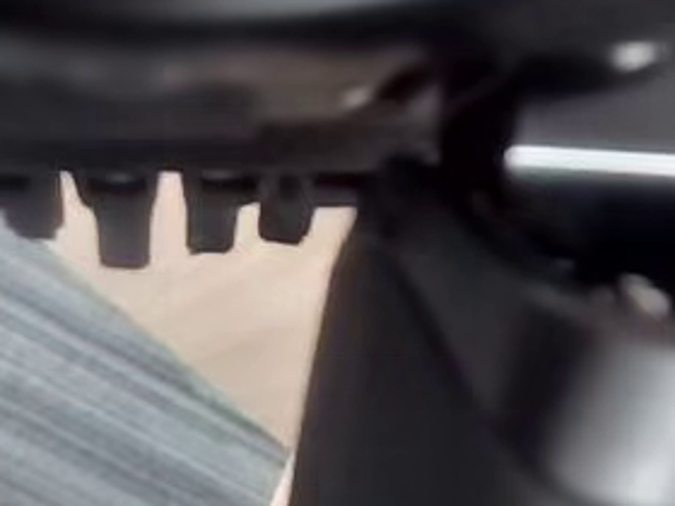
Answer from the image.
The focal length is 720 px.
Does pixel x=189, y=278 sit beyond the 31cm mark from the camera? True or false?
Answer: True.
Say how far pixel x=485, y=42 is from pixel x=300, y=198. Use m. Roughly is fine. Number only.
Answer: 0.04
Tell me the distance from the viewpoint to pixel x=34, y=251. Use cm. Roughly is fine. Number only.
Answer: 58
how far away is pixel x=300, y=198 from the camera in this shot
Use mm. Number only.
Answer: 97
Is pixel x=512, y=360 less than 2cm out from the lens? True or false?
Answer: False.
